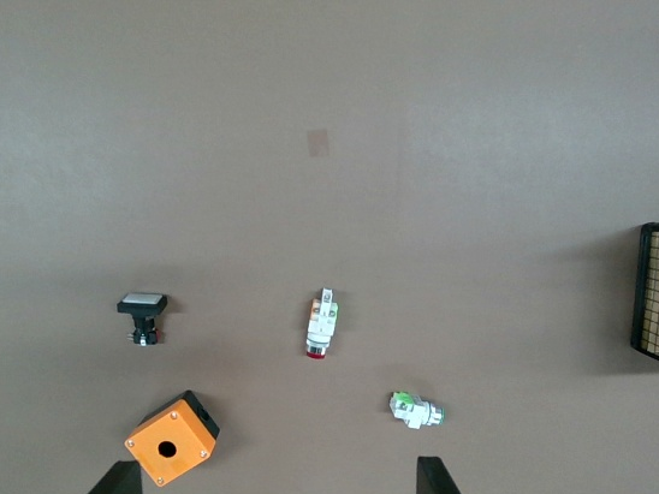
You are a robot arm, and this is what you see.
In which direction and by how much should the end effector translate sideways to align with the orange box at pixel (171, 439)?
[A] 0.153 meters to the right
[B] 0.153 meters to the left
[B]
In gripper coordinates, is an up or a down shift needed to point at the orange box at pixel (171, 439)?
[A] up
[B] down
[B]
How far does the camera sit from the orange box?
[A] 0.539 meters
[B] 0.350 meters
[A]
